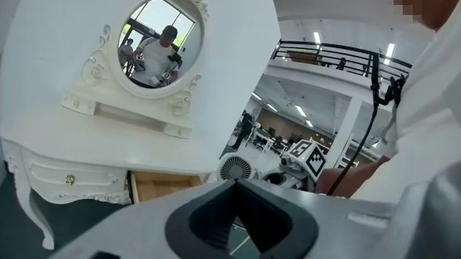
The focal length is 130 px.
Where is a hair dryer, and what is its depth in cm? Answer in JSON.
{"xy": [233, 168], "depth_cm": 23.5}
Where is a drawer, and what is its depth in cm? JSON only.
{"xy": [157, 187], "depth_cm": 47.7}
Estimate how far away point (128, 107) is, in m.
0.54
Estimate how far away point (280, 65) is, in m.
3.37
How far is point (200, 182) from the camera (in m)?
0.59
